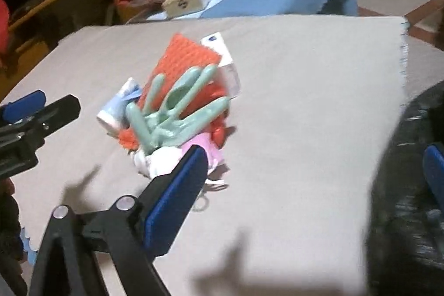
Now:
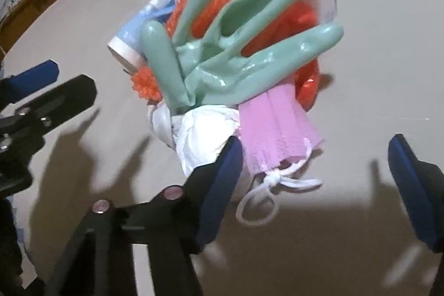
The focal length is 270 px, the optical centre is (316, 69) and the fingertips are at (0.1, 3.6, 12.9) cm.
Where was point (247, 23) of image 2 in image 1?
[180, 102]
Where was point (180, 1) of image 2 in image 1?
[143, 89]
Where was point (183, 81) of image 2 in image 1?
[150, 135]
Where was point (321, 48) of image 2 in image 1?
[218, 112]
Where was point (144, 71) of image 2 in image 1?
[125, 132]
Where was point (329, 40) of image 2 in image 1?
[222, 107]
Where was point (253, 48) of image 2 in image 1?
[185, 114]
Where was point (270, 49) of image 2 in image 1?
[193, 114]
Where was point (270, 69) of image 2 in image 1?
[194, 125]
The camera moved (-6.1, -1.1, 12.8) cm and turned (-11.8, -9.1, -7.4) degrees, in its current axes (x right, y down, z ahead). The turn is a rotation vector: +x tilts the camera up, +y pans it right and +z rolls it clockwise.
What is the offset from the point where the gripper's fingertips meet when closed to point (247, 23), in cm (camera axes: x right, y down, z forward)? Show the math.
Same point in image 1: (180, 102)
Lens distortion: too large to triangulate
Depth by eye ≈ 13.9 cm
Right of the camera = (x - centre x) * depth / focal length = (247 - 316) * 13.9 / 270 = -3.6 cm
Down from the camera = (y - centre y) * depth / focal length = (23 - 69) * 13.9 / 270 = -2.4 cm
From the fingertips = (right, down, depth) - fingertips = (-3.6, -2.4, 13.9) - (0.1, 3.6, 12.9) = (-3.7, -6.0, 1.0) cm
Would the fingertips close on that exact spot? no
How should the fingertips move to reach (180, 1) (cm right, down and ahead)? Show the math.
Same point in image 1: (143, 89)
Lens distortion: too large to triangulate
Depth by eye ≈ 15.5 cm
Right of the camera ≈ -8.8 cm
Down from the camera ≈ -4.4 cm
From the fingertips = (right, down, depth) - fingertips = (-8.8, -4.4, 15.5) - (0.1, 3.6, 12.9) = (-8.9, -8.0, 2.6) cm
Would the fingertips close on that exact spot? no
